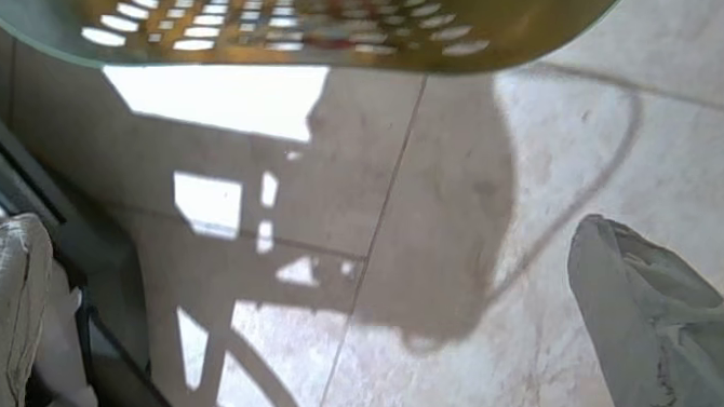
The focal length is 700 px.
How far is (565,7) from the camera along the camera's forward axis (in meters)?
0.310

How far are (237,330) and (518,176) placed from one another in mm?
293

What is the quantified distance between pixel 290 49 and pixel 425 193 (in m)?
0.365

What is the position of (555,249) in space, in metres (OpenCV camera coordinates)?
(0.173, 0.044, 0.670)

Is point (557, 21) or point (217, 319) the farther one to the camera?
point (217, 319)

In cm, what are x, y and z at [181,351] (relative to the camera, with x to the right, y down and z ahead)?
(-17.9, 14.6, 66.4)

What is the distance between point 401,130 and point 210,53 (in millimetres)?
340

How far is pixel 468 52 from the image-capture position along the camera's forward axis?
0.314 meters

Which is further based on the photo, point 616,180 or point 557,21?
point 616,180

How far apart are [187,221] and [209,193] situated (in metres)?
0.034

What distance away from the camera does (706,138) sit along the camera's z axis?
2.119 feet

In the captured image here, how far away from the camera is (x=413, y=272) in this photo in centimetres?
66.1

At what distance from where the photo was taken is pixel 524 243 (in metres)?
0.662

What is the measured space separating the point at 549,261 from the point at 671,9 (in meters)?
0.227

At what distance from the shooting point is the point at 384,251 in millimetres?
651

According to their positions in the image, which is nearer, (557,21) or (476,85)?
(557,21)

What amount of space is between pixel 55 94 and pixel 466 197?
36.4cm

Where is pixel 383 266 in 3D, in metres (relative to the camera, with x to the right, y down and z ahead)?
(0.017, 0.059, 0.656)

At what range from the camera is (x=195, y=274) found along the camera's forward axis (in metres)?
0.640

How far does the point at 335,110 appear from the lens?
0.600 m

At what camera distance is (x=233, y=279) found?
0.645 meters
